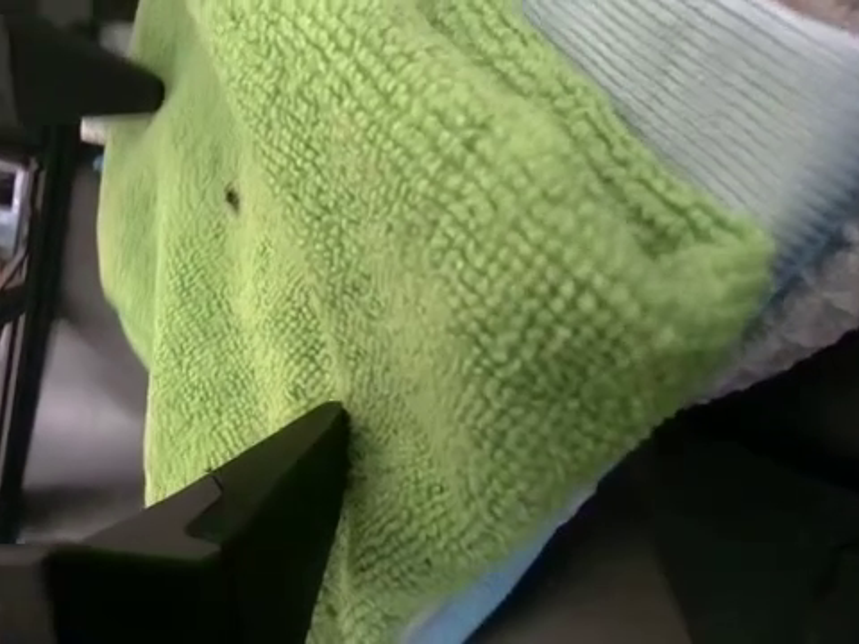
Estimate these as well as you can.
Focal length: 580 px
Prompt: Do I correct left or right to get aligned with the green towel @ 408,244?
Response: left

